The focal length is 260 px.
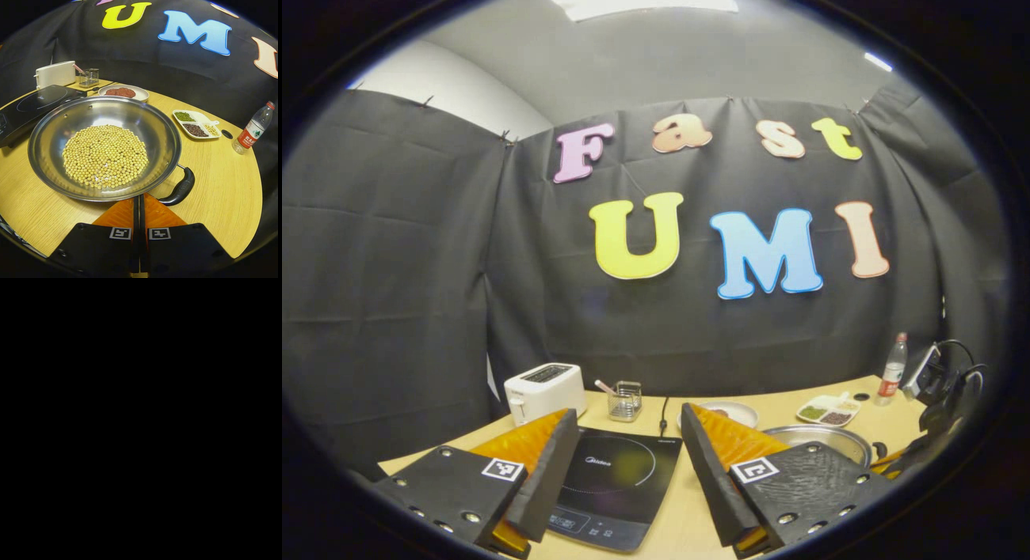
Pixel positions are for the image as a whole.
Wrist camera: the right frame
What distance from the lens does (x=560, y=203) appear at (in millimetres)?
975

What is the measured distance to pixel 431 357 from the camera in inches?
24.15

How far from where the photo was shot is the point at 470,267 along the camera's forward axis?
34.36 inches

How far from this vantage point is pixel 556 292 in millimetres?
931

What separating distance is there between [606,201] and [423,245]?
77.7 cm

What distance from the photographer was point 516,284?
94.9cm

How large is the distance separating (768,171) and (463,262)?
1289 mm

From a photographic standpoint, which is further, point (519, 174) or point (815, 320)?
point (519, 174)

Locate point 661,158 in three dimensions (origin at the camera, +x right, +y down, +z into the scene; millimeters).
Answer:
(34, -548, 901)

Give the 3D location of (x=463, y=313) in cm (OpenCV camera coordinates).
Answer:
(-77.6, 14.9, 80.6)

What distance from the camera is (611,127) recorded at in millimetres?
978

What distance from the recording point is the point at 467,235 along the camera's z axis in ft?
2.864

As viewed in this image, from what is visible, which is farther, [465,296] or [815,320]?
[465,296]

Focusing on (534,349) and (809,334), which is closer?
(809,334)

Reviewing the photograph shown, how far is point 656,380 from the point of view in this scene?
83.6 centimetres

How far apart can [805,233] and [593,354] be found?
3.000 ft

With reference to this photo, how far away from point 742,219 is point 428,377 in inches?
51.48
